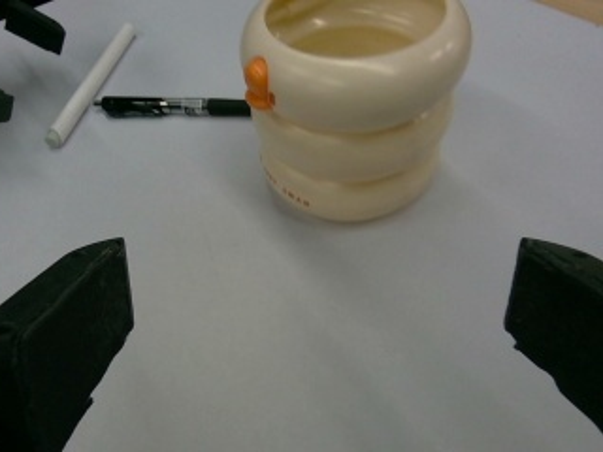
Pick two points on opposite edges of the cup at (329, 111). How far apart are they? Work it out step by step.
True span ≈ 9.6 cm
Edge pixels: (251, 111), (451, 111)
Span in pixels = 451 − 251 = 200 px
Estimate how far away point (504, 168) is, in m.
0.242
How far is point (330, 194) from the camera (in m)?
0.209
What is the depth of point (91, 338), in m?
0.074
